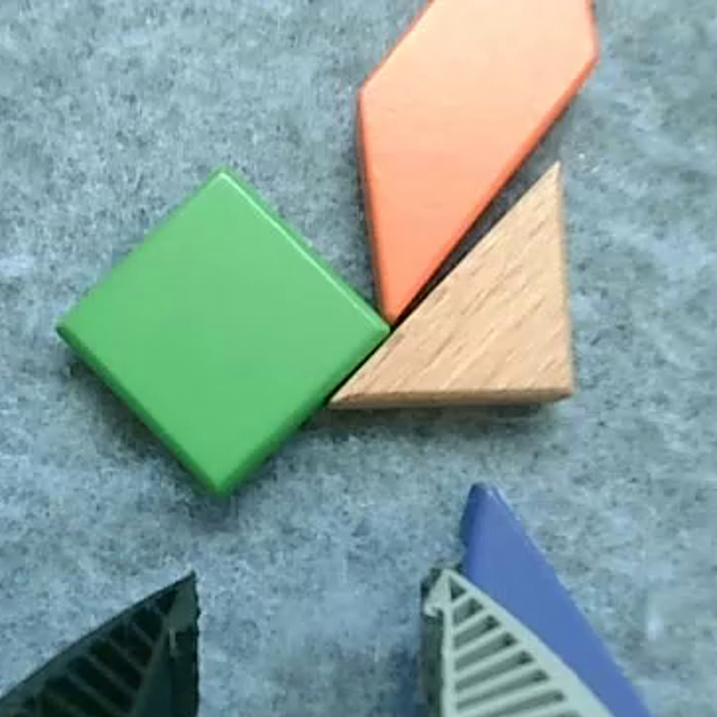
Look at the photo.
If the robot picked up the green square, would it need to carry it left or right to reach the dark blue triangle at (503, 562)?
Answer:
right
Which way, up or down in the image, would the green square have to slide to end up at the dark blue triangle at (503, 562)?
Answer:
down
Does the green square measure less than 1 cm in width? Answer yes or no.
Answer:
no
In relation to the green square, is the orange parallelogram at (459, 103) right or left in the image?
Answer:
right
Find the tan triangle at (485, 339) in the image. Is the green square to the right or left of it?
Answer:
left
